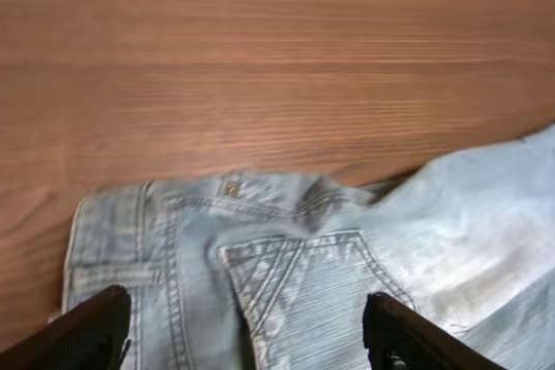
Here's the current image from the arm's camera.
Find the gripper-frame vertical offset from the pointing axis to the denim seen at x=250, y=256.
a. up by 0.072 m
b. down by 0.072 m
b
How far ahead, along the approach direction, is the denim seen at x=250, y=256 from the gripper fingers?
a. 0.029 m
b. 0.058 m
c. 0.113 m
c
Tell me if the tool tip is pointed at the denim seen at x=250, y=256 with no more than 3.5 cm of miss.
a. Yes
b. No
b
